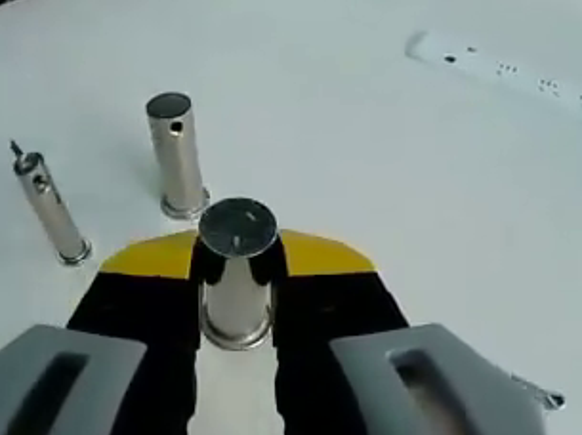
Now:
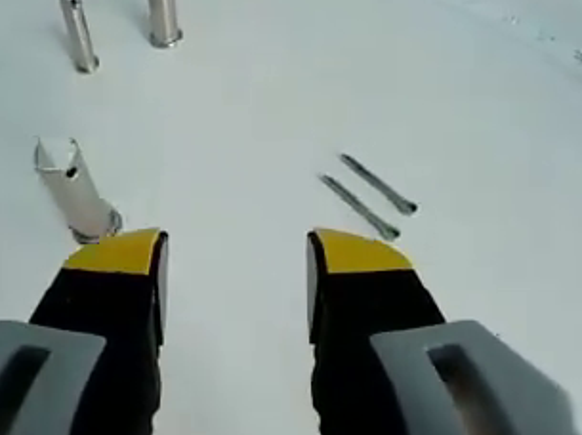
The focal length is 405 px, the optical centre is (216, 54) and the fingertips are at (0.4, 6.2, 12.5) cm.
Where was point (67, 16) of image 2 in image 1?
[33, 201]
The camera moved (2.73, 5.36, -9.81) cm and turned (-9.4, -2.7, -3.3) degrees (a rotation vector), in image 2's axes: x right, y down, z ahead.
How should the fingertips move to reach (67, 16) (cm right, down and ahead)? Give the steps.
Match in image 1: (33, 201)
Lens distortion: too large to triangulate
Depth ≈ 25.1 cm
Right of the camera ≈ -9.7 cm
Down from the camera ≈ -2.5 cm
Offset = (right, down, depth) - fingertips = (-9.7, -2.5, 25.1) - (0.4, 6.2, 12.5) = (-10.1, -8.7, 12.6) cm
Is that point where the fingertips would close? no
